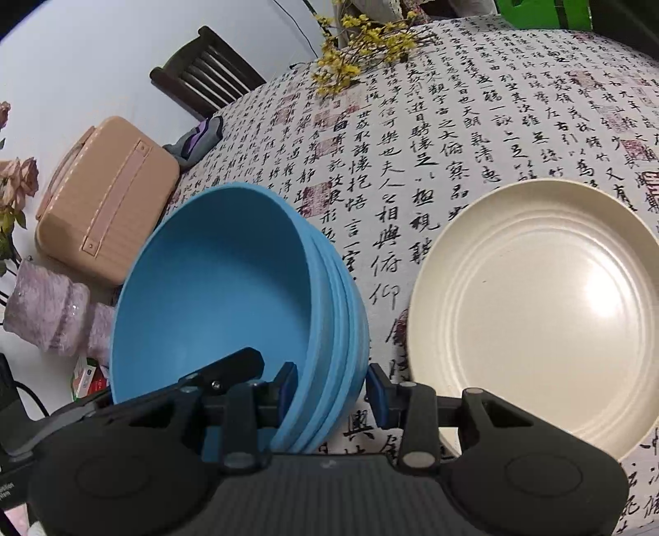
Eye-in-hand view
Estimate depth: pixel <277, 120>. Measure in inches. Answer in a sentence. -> The range from the camera to pixel <277, 120> is 20.0 in.
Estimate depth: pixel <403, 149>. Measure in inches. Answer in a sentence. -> The range from the camera to pixel <403, 149> is 13.0 in.
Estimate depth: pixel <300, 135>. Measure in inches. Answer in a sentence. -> The range from the camera to pixel <300, 135> is 17.5 in.
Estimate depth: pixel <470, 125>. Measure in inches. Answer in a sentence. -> The range from the camera to pixel <470, 125> is 11.7 in.
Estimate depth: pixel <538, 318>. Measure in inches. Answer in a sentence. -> The range from the camera to pixel <538, 318> is 7.8 in.
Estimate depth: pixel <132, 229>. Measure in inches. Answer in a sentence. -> The range from the camera to pixel <132, 229> is 20.6 in.
